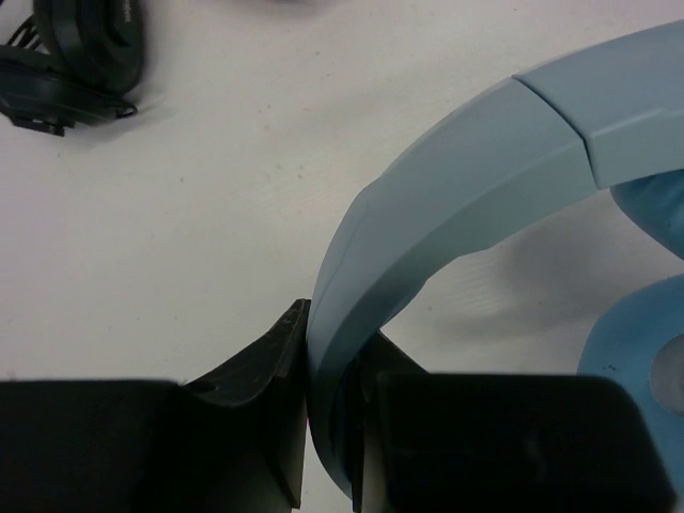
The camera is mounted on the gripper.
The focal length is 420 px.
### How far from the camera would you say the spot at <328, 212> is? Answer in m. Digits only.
0.314

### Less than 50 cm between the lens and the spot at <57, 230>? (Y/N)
Y

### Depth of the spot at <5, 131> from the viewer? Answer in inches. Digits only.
14.6

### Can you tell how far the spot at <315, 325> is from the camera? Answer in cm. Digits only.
9.8

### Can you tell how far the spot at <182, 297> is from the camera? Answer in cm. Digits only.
35.4

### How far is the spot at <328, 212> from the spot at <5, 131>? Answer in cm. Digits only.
30.7

